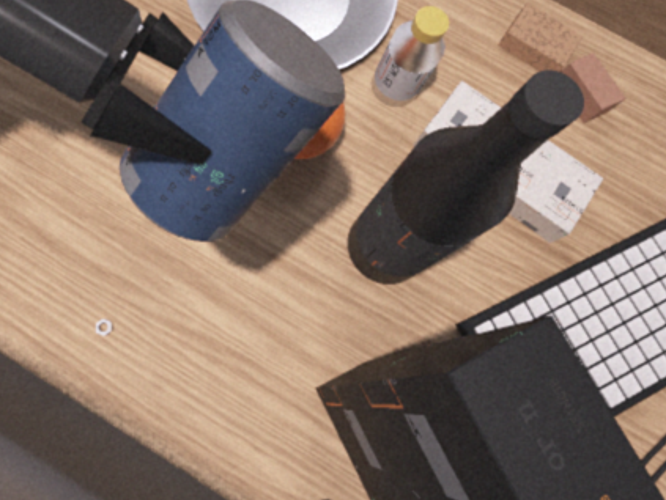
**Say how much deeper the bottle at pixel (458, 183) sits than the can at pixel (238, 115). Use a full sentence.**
The camera's distance to the bottle at pixel (458, 183) is greater than its distance to the can at pixel (238, 115) by 11.1cm.

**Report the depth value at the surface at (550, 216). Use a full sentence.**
The estimated depth of the surface at (550, 216) from the camera is 59.2cm.

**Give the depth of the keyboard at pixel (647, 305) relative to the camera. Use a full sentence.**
The keyboard at pixel (647, 305) is at a depth of 61.0cm.

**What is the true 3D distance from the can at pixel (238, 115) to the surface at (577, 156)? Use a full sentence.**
The vector from the can at pixel (238, 115) to the surface at (577, 156) has a length of 49.0cm.

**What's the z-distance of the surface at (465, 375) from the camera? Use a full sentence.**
The image puts the surface at (465, 375) at a depth of 24.8cm.

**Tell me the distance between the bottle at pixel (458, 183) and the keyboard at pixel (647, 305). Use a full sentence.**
The 3D distance between the bottle at pixel (458, 183) and the keyboard at pixel (647, 305) comes to 33.1cm.

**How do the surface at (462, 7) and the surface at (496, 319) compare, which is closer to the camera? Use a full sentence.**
Depth-wise, of the surface at (462, 7) and the surface at (496, 319), the nearer is the surface at (496, 319).

